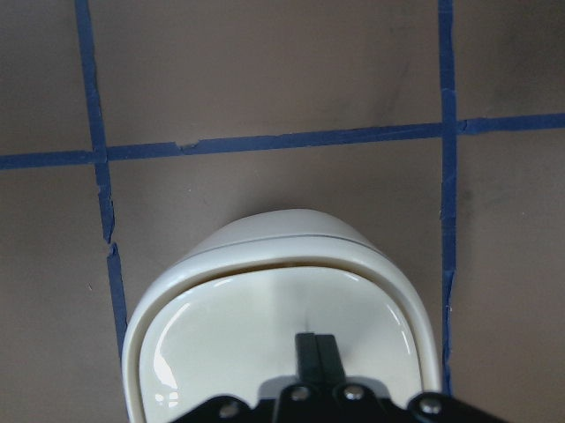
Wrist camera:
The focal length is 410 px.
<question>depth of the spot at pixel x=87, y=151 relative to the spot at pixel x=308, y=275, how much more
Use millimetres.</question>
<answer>130</answer>
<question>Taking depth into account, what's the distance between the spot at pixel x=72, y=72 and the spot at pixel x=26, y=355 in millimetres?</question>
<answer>215</answer>
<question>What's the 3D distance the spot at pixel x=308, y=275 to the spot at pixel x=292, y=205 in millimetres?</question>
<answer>137</answer>
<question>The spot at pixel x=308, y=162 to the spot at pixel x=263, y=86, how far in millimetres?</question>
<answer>60</answer>
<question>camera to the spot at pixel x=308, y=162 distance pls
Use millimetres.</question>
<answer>285</answer>
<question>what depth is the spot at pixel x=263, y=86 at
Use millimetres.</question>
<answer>278</answer>
